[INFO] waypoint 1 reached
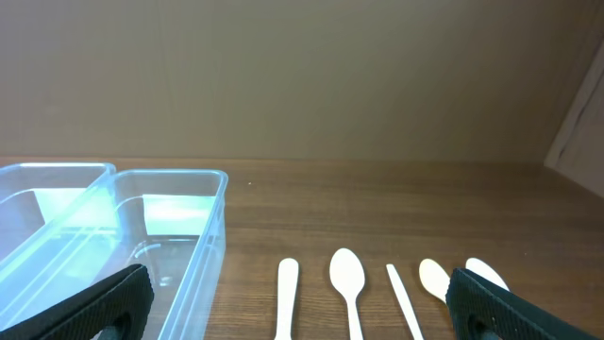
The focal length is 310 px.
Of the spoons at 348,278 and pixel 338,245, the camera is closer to the spoons at 348,278.
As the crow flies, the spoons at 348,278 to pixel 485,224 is 10 inches.
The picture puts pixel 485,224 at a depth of 17 inches.
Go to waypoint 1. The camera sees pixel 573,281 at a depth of 13 inches.
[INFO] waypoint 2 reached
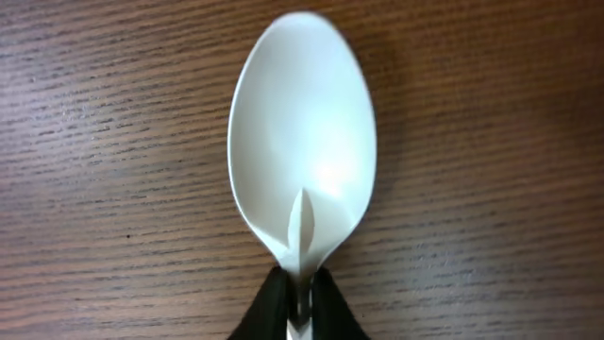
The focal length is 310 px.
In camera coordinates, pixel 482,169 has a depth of 3 inches.
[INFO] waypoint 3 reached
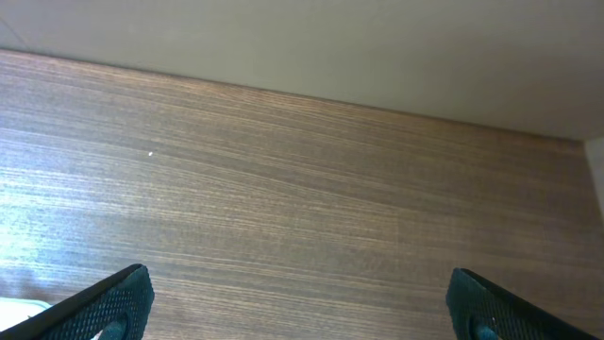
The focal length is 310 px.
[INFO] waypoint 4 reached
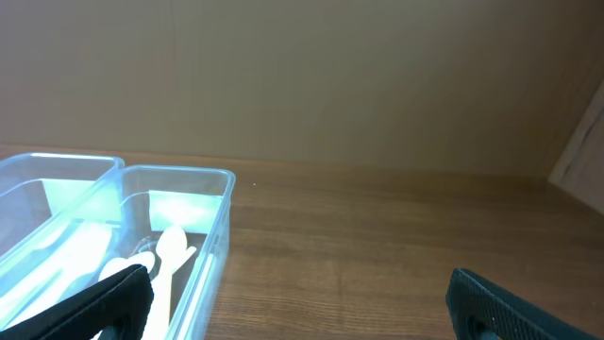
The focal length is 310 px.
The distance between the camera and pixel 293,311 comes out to 12 inches.
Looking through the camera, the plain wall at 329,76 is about 22 inches away.
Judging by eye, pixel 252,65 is 22 inches from the camera.
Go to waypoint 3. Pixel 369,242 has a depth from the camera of 14 inches.
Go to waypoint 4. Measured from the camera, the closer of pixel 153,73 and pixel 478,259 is pixel 478,259.
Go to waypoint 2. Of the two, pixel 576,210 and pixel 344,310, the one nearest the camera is pixel 344,310.
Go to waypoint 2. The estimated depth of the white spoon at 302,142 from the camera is 3 inches.
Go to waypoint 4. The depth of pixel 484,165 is 25 inches.
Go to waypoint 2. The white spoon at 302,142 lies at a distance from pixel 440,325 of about 3 inches.
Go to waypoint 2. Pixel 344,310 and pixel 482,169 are 2 inches apart.
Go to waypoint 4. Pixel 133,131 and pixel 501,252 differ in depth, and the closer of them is pixel 501,252.
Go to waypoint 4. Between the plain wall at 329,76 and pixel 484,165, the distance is 15 inches.
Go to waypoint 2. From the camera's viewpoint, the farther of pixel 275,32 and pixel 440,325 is pixel 440,325.
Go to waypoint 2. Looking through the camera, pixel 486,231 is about 4 inches away.
